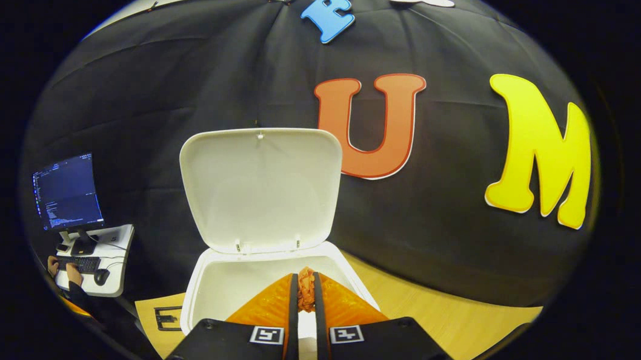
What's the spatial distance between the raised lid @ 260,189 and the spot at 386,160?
30.8 centimetres

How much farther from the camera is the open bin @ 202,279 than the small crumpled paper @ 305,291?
8.9 centimetres

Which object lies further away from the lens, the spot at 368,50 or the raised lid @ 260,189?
the spot at 368,50

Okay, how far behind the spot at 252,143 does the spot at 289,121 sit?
43.4 centimetres

